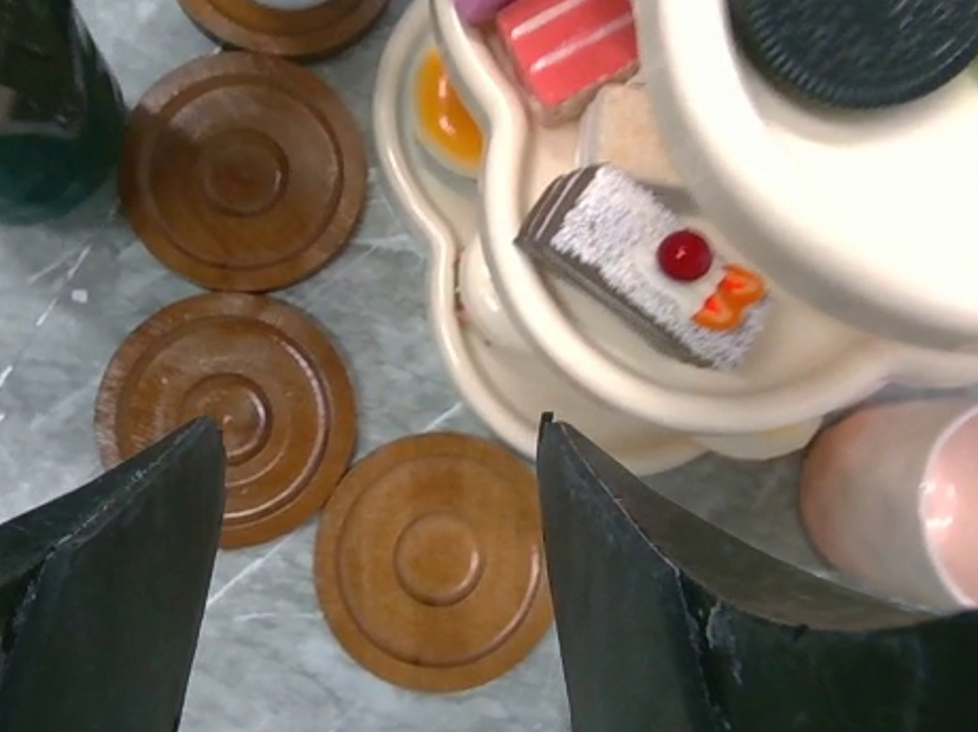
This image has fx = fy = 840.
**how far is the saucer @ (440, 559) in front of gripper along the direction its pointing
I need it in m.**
0.076 metres.

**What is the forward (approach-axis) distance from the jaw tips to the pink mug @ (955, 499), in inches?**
Looks like 4.1 inches.

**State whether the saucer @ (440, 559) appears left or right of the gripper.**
Right for the saucer @ (440, 559).

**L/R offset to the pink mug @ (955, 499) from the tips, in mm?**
Approximately 254 millimetres right.

